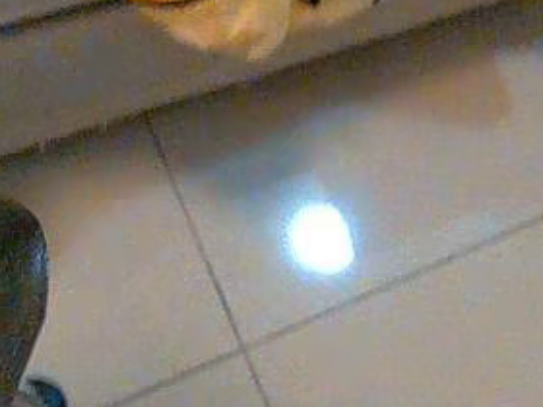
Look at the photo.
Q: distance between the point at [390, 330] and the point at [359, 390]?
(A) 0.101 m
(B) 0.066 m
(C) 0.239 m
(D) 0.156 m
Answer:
B
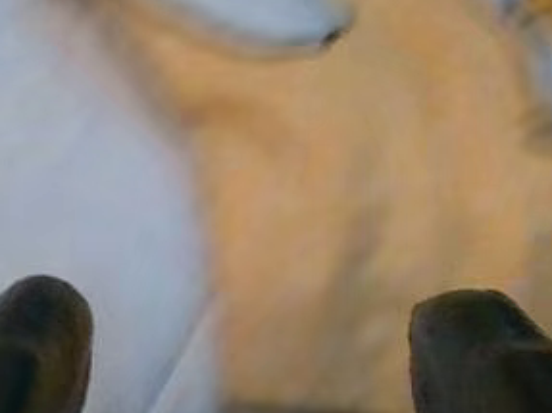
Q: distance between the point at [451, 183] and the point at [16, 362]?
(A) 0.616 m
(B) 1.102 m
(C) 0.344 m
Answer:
C
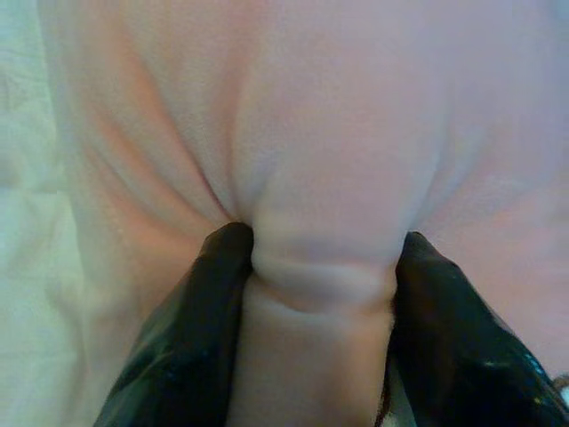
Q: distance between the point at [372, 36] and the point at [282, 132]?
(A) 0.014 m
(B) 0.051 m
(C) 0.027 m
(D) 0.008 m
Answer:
C
